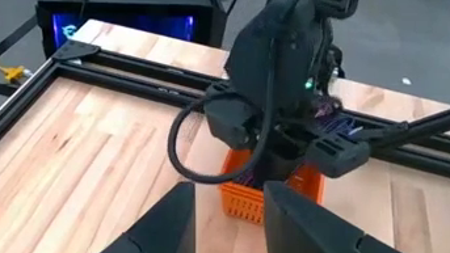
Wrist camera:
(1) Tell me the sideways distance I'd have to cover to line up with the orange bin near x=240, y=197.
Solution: Right 0.041 meters
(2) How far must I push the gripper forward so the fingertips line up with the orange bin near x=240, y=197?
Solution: ~0.327 meters
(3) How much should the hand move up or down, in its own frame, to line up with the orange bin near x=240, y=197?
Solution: Down 0.179 meters
